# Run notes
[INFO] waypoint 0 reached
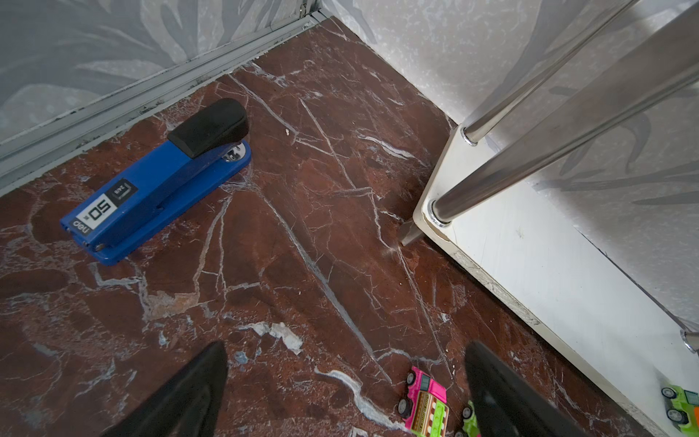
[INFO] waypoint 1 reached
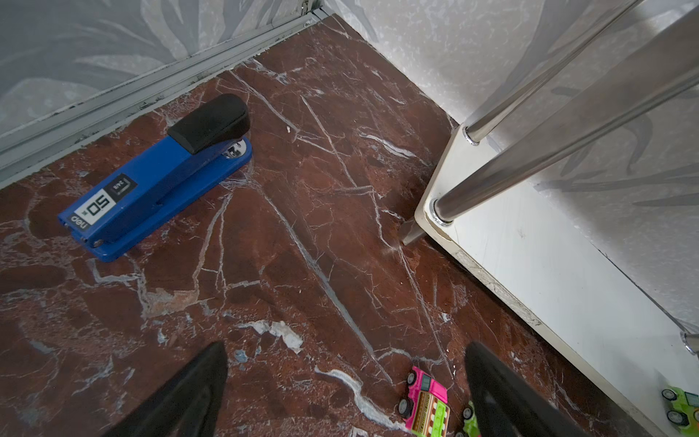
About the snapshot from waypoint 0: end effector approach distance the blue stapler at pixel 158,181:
0.11 m
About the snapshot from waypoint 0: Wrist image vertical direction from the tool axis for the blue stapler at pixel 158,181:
up
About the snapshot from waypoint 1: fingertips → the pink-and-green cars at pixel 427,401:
0.16 m
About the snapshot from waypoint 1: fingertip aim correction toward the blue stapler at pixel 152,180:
0.14 m to the left, 0.03 m up
